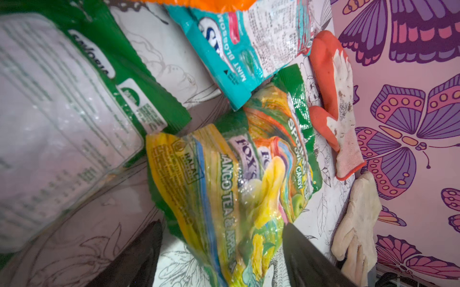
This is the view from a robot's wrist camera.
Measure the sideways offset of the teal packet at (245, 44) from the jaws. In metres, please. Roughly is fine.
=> 0.02 m to the right.
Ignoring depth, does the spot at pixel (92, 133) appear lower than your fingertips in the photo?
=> No.
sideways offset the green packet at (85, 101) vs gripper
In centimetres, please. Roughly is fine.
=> 5 cm to the left.
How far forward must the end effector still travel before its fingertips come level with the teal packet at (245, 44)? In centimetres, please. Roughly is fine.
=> Roughly 7 cm.
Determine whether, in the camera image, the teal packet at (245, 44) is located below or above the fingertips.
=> Above.
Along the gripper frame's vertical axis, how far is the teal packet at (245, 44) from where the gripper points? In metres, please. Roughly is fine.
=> 0.09 m up.
